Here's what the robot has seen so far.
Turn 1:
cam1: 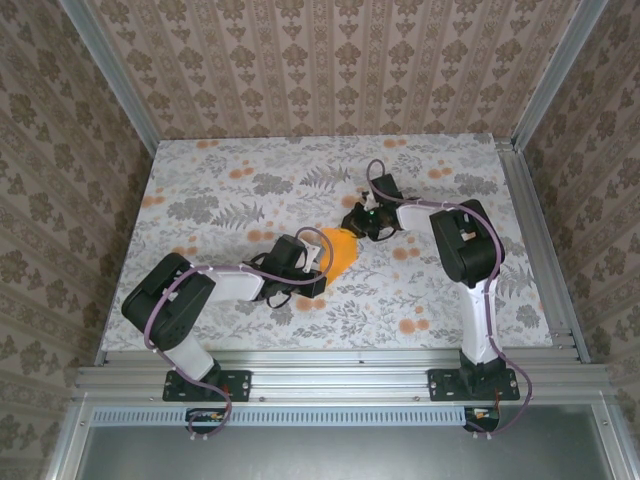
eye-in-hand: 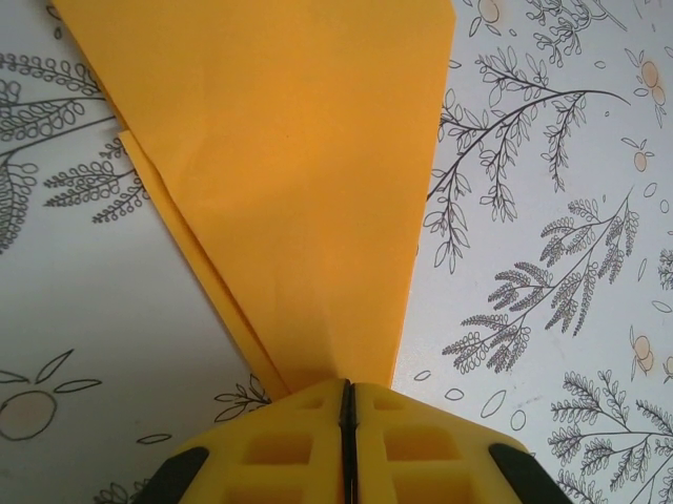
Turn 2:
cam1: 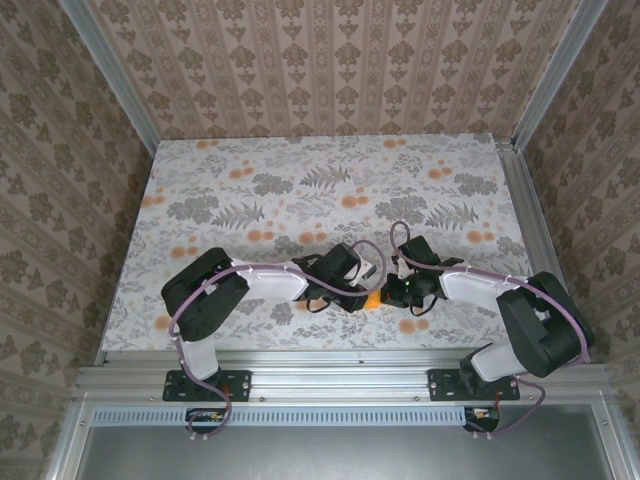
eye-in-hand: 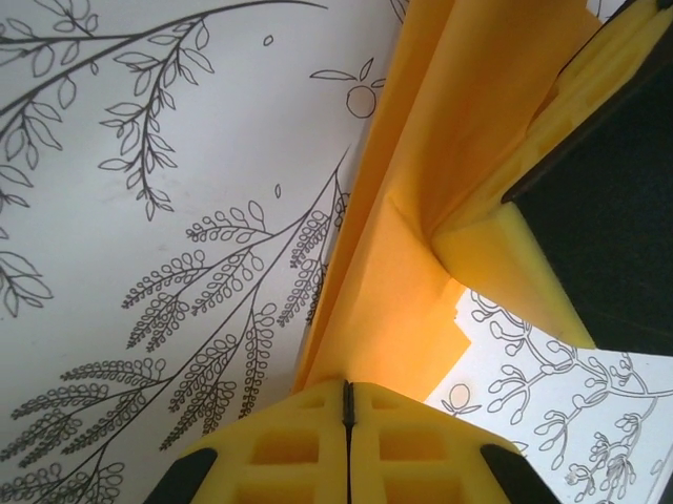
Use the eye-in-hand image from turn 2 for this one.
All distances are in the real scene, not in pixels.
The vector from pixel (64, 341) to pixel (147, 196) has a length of 0.031 meters.
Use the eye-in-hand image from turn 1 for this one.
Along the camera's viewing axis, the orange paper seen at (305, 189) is 0.095 meters out.
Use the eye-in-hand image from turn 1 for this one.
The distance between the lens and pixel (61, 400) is 0.072 meters.
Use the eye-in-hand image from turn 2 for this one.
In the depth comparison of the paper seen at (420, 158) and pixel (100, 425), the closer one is pixel (100, 425).
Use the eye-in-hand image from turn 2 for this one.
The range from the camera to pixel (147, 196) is 0.082 meters.
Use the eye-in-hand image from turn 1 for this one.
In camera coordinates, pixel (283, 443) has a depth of 0.071 meters.
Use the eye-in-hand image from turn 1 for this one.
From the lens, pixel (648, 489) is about 0.145 meters away.
